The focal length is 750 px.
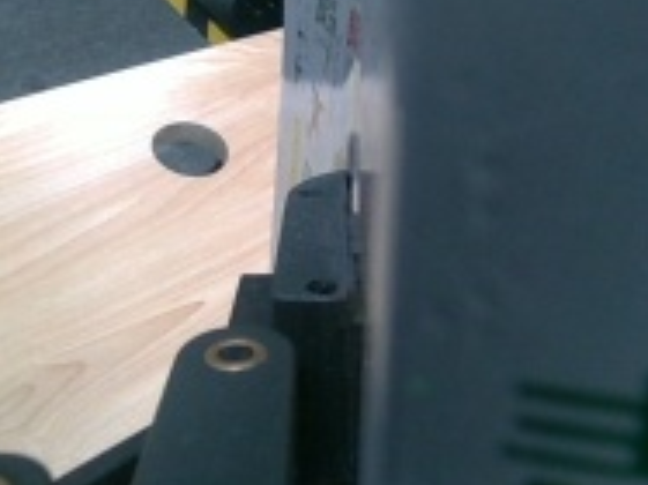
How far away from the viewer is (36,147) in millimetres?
457

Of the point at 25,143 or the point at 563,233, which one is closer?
the point at 563,233

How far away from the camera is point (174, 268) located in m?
0.430

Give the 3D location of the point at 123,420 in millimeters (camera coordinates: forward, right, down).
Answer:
(367, -96, 85)

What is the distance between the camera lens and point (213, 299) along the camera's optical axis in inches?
16.69

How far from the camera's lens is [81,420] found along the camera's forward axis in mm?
362

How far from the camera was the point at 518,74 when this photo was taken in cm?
4.6

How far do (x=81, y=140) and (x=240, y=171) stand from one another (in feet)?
0.333

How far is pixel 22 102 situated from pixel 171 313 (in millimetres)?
181

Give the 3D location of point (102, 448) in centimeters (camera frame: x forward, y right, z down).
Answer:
(35.7, -10.3, 9.5)

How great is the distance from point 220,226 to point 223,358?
0.378 meters

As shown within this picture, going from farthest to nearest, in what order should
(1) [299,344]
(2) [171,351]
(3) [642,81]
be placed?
(2) [171,351]
(1) [299,344]
(3) [642,81]

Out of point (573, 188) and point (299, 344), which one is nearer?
point (573, 188)

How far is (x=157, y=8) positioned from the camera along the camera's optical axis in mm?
1581

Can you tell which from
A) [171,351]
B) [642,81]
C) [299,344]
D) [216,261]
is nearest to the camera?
[642,81]

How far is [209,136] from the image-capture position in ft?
1.654

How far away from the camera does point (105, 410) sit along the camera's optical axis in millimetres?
368

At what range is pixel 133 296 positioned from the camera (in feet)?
1.351

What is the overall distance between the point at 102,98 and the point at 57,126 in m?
0.041

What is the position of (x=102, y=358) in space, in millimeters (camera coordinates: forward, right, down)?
(384, -111, 58)

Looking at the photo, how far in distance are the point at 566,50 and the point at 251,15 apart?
1634mm

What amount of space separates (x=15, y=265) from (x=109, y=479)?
353mm

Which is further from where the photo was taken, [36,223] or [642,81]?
[36,223]
